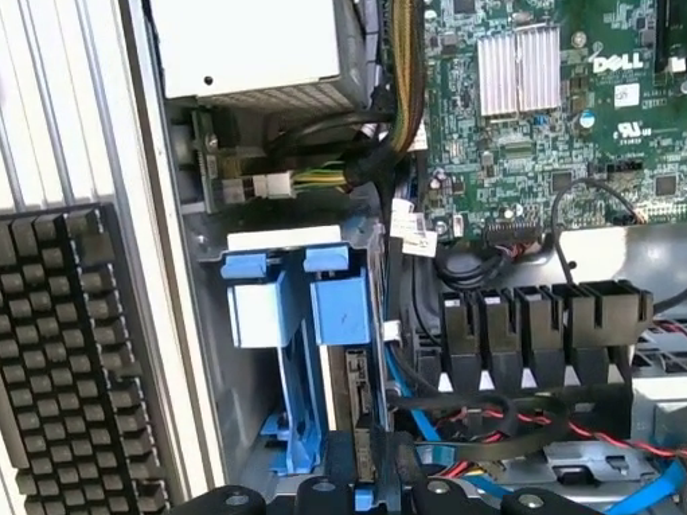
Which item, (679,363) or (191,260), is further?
(679,363)

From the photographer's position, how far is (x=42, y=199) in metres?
0.38

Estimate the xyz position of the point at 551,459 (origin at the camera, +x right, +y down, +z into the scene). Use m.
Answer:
(0.107, 0.104, 0.268)

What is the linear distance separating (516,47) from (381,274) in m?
0.16

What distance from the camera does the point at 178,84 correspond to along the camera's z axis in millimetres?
188

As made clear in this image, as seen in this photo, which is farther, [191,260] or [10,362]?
[10,362]

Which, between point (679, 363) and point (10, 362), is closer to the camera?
point (679, 363)

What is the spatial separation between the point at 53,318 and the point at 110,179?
106 millimetres

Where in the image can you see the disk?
(351,408)

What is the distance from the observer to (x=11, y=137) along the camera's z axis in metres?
0.38

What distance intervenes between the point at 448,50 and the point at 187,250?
204 mm

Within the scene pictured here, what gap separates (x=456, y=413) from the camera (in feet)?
0.85

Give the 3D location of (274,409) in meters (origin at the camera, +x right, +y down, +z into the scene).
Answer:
(-0.040, 0.088, 0.301)

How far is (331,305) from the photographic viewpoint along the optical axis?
0.21 metres

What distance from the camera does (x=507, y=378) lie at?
0.873 ft

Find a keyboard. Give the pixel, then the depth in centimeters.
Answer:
(49, 361), 37.7 centimeters

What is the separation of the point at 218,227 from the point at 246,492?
144 millimetres

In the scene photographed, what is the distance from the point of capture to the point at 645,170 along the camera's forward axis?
31.6 cm

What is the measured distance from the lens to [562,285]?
287 mm
